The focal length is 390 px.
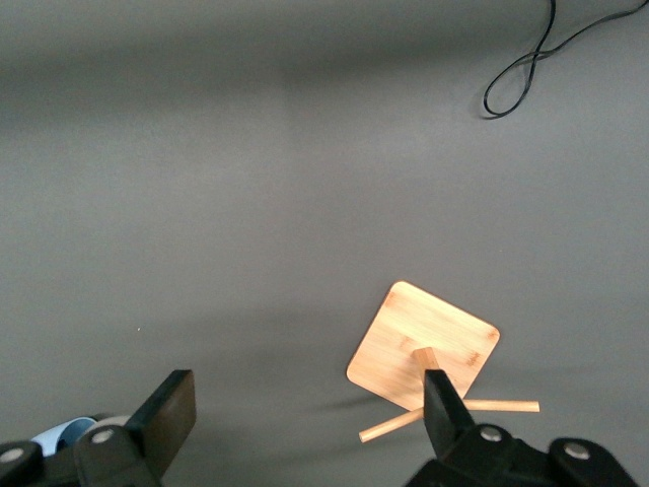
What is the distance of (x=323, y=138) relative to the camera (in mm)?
518

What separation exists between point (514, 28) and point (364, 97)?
0.201 m

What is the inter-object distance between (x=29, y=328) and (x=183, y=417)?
1.993 feet

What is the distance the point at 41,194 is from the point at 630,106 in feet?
2.623

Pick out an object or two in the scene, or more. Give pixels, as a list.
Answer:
- cable (527,62)

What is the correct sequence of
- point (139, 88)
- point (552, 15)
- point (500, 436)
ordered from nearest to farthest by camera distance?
1. point (500, 436)
2. point (552, 15)
3. point (139, 88)

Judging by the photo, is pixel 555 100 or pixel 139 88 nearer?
pixel 555 100

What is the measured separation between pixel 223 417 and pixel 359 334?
0.245 m

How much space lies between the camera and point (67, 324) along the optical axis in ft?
1.926

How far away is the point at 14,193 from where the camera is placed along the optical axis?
0.565 metres

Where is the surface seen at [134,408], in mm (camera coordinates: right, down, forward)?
(-296, 251, 597)

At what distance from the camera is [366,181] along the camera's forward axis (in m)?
0.520

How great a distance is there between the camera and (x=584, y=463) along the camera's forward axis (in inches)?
3.59

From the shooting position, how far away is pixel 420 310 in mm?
529

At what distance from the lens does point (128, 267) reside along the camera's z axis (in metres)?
0.566

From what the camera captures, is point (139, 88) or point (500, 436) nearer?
point (500, 436)

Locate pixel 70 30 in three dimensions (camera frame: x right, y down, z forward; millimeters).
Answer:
(-347, -290, 526)

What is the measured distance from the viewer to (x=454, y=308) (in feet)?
1.723
